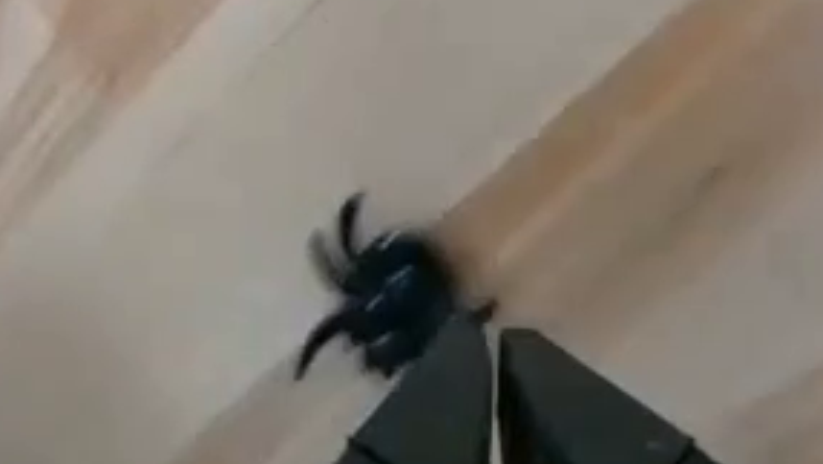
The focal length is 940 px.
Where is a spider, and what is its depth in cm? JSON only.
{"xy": [389, 278], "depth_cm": 13.5}
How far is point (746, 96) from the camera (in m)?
0.116
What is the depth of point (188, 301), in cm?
14.5
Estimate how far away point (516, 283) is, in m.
0.130
